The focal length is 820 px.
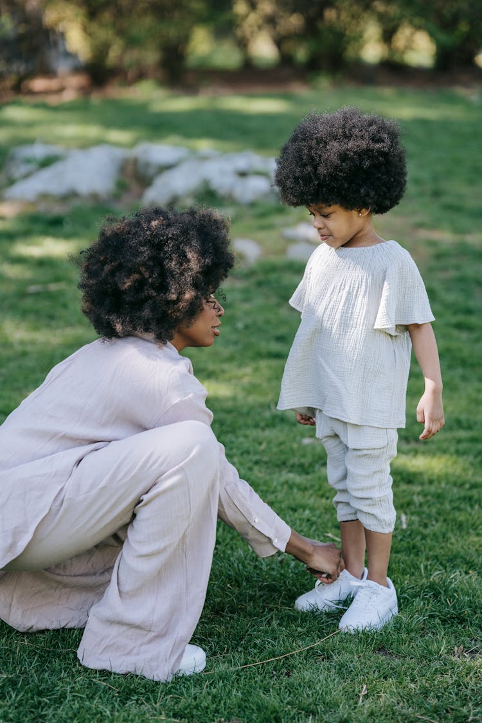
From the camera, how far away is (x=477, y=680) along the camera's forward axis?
228 centimetres

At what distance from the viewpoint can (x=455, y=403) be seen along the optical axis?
4.41 m

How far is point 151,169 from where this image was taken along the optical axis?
7.54 meters

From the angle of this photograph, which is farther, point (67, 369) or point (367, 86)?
point (367, 86)

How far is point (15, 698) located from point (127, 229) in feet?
4.38

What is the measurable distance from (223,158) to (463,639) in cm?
597

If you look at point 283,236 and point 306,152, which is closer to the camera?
point 306,152

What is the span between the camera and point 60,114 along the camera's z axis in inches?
416

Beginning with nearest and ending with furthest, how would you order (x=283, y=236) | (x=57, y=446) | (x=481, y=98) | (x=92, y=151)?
(x=57, y=446)
(x=283, y=236)
(x=92, y=151)
(x=481, y=98)

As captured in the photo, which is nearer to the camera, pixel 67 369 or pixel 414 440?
pixel 67 369

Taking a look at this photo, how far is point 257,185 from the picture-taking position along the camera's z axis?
7.27 metres

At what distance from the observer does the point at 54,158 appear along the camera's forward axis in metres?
7.94

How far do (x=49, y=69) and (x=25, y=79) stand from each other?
1.86 ft

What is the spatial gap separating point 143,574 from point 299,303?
43.3 inches

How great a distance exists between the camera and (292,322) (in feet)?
17.6

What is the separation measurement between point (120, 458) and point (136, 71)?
12082mm

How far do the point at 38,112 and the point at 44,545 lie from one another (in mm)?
9506

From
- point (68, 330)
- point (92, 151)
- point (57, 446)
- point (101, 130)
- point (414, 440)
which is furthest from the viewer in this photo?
point (101, 130)

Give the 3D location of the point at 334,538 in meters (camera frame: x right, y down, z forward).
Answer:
(0.36, 0.68, 3.16)

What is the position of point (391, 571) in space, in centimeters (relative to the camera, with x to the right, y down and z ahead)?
(54, 75, 294)

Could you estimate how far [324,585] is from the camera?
2.74 meters

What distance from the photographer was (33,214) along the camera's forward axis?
6.99 m

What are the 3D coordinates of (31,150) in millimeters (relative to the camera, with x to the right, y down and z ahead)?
(-2057, -2072, 8055)
